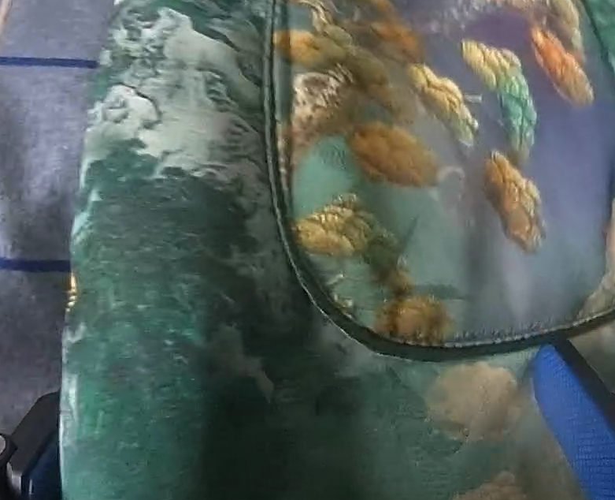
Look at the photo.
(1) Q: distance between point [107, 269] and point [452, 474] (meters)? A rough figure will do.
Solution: 0.08 meters
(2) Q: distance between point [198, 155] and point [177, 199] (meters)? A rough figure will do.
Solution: 0.01 meters
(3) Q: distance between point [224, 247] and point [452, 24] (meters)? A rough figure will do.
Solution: 0.09 meters
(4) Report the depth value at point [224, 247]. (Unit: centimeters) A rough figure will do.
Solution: 8 centimeters
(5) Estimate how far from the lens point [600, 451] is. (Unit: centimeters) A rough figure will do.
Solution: 7 centimeters
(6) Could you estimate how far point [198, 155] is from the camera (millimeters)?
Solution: 83 millimeters
